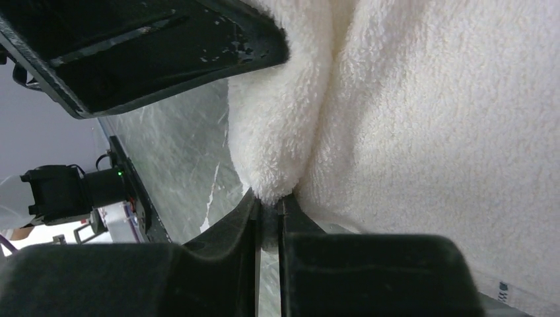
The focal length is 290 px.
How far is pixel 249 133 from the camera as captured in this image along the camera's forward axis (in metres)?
0.130

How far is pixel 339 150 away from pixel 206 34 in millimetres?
74

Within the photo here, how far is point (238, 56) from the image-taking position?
103 millimetres

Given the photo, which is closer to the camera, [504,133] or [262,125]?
[504,133]

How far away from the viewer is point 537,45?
0.265 feet

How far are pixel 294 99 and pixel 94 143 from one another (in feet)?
2.617

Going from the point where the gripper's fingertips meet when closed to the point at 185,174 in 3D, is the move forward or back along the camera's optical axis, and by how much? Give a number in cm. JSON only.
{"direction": "forward", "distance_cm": 16.3}

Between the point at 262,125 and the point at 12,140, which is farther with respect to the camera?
the point at 12,140

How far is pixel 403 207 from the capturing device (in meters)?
0.121

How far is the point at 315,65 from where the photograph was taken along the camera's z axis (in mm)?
118

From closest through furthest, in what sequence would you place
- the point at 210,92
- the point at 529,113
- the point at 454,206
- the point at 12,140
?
1. the point at 529,113
2. the point at 454,206
3. the point at 210,92
4. the point at 12,140

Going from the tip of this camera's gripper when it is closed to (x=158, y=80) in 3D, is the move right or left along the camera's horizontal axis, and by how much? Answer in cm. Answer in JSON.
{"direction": "left", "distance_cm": 4.3}

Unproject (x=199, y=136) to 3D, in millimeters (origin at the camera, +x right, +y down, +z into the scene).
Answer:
(-79, -19, 263)

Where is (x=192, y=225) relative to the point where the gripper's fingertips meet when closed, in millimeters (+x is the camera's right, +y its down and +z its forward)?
(-101, 60, 179)

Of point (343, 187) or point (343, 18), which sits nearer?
point (343, 18)

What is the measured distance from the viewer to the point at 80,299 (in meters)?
0.030

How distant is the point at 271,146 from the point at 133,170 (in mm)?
446

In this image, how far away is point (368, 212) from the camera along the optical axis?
0.439ft

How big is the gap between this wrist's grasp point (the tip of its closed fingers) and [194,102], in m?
0.148

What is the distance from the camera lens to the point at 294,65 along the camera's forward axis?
0.390 ft

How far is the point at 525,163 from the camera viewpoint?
0.293 ft

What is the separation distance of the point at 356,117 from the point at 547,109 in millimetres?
62

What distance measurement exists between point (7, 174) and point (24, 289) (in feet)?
2.834

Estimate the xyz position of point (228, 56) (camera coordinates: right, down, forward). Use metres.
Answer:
(-0.021, -0.036, 0.103)

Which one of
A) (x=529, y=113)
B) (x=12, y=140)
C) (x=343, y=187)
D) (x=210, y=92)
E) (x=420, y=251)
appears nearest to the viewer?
(x=420, y=251)

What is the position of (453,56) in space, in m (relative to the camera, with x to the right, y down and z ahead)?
(0.056, -0.034, 0.095)
